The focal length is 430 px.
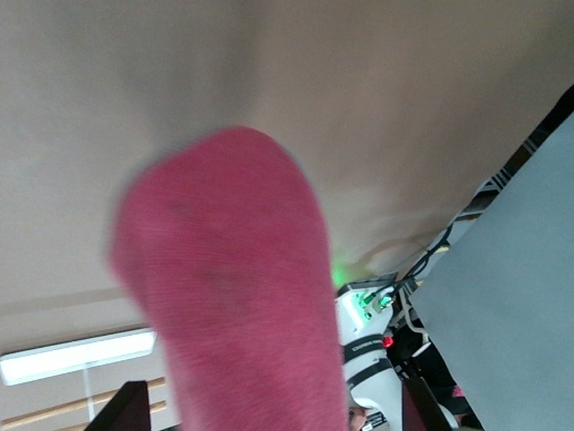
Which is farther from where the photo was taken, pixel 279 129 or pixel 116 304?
pixel 116 304

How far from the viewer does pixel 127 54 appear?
0.375m

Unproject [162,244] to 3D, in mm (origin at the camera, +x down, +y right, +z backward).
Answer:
(15, -65, -227)

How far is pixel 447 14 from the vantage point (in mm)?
465

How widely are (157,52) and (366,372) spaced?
743mm

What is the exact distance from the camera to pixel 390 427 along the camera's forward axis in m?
0.803

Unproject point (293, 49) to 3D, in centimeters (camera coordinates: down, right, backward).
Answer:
(-16.5, 0.6, -42.9)

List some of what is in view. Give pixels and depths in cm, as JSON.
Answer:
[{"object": "cloth", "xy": [243, 316], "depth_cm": 21.2}]

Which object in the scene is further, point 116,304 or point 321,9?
point 116,304

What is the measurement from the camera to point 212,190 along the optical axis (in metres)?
0.246

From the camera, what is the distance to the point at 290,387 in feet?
0.660

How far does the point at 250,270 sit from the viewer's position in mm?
226

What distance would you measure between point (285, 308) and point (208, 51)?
0.275 m

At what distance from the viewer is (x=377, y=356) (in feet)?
2.959

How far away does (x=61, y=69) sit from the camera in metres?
0.364

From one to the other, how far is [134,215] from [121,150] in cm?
23.9

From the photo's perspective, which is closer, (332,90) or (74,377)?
(332,90)

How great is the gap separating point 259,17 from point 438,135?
0.360 m
